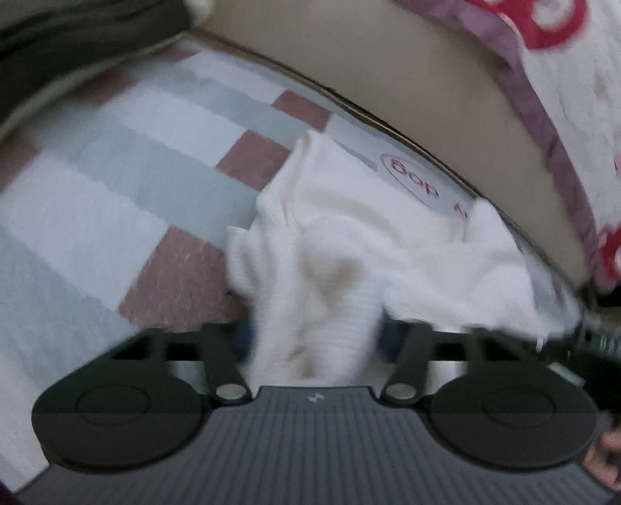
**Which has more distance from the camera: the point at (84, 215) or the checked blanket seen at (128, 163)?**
The checked blanket seen at (128, 163)

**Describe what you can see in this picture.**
A dark gripper is at a crumpled white cloth lying on a checked fabric surface, with a beige padded edge and a patterned fabric with a purple border behind it.

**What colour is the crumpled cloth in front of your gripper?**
White

